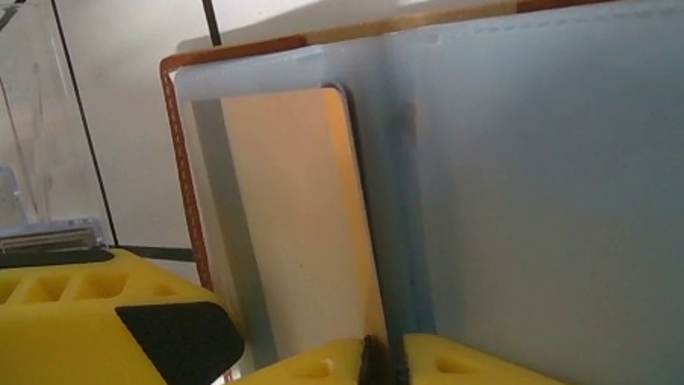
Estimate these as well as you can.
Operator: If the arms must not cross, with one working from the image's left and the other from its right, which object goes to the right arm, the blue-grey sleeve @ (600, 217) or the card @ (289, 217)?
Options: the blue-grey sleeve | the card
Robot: the blue-grey sleeve
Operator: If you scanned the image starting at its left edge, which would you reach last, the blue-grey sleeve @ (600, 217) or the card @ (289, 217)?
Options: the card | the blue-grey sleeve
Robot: the blue-grey sleeve
